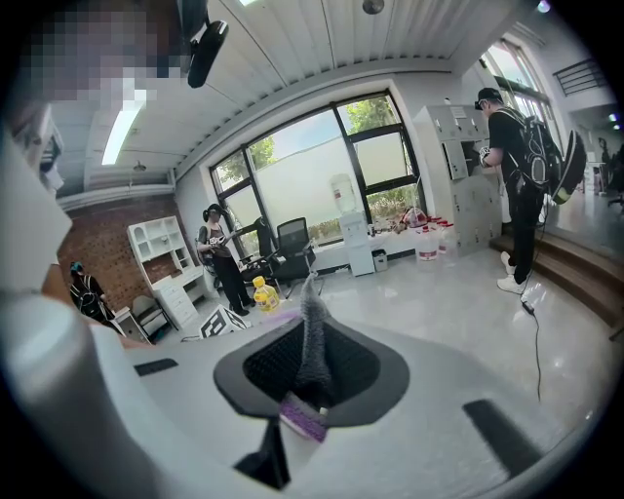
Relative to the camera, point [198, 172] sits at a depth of 2.36 m.
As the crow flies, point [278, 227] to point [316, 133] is 1.72 m.
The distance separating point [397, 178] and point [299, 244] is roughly 1.84 m.
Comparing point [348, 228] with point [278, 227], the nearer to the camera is point [348, 228].
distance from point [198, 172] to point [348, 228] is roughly 3.14 m
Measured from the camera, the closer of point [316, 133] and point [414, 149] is point [414, 149].
